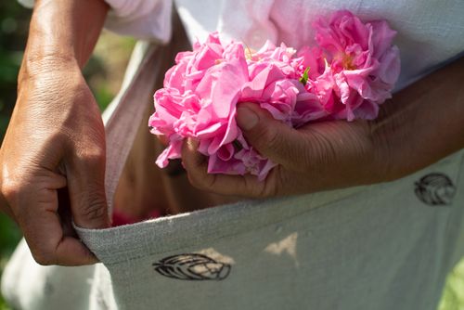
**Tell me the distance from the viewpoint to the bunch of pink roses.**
approx. 0.549m

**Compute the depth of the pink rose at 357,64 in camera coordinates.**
approx. 0.582m

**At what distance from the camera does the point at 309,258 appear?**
approx. 0.654m

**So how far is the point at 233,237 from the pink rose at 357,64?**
approx. 0.139m

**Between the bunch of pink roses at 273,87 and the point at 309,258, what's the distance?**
approx. 0.158m

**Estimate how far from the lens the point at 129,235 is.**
approx. 0.570m

